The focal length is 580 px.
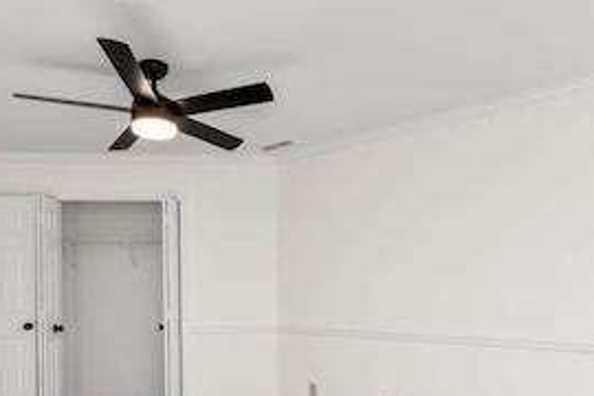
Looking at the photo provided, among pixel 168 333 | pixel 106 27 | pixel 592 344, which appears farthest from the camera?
pixel 168 333

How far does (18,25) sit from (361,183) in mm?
2608

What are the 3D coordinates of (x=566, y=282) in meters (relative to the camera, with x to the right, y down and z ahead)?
(1.59, 0.52, 3.37)

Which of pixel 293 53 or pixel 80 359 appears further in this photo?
pixel 80 359

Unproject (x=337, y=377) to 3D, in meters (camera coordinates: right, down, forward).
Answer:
(0.33, 1.46, 4.46)

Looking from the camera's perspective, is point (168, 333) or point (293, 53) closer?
point (293, 53)

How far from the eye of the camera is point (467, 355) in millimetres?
3748

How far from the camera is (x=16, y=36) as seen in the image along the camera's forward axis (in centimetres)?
279

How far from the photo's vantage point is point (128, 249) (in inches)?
226

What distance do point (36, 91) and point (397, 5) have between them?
2.16 metres

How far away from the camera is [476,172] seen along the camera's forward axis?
3.87 m

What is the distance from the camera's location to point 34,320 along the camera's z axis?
4640 millimetres

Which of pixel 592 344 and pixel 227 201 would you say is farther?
pixel 227 201

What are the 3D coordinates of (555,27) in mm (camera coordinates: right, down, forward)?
(1173, -742, 2802)

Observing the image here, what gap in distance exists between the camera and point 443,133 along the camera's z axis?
4.07 m

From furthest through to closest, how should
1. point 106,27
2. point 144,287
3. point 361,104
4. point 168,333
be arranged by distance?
point 144,287, point 168,333, point 361,104, point 106,27

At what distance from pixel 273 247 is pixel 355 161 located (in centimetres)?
108

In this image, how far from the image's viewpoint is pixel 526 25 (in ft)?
9.11

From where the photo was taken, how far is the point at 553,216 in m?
3.48

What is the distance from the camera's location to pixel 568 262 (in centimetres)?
338

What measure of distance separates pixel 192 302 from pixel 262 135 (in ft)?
5.23

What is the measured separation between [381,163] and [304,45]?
1668 millimetres

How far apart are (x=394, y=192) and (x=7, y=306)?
3.25 metres
